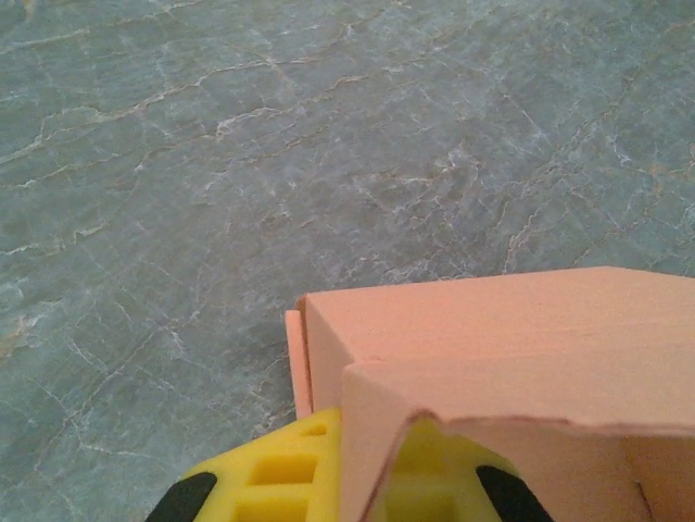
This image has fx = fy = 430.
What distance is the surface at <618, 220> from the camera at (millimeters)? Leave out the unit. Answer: 265
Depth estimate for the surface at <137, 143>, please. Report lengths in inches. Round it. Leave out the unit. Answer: 9
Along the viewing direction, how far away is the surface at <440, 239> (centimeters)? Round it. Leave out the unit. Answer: 24
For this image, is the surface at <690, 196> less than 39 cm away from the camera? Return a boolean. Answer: true
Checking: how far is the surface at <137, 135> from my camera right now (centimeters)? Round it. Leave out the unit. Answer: 24
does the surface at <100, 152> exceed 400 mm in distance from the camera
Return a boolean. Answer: false
